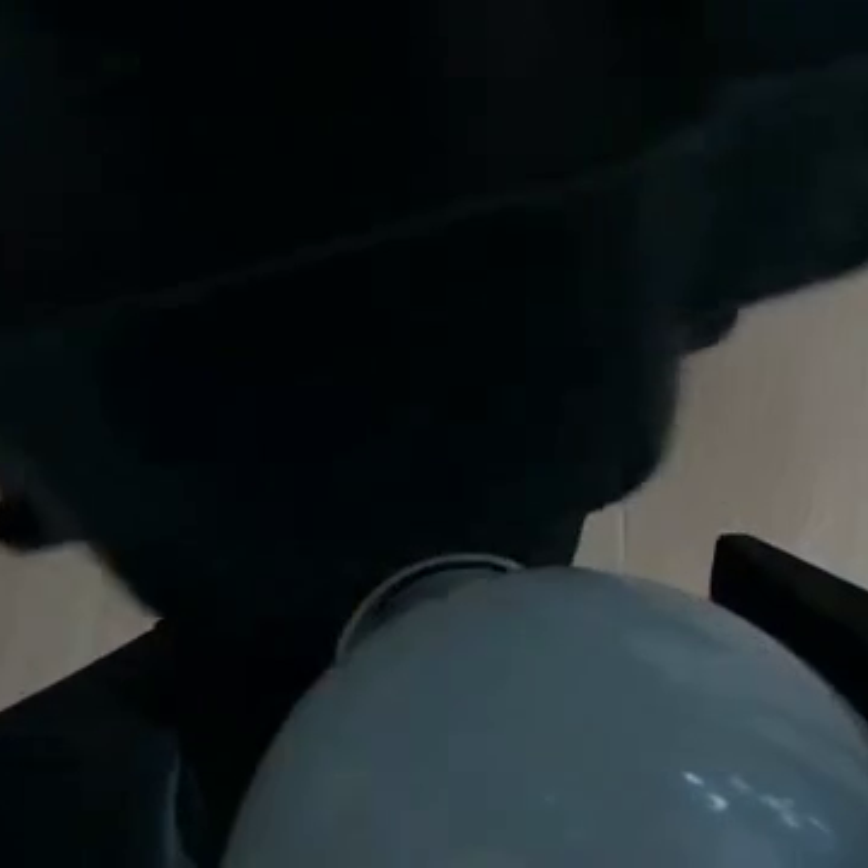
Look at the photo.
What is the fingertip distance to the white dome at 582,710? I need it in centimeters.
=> roughly 4.9cm
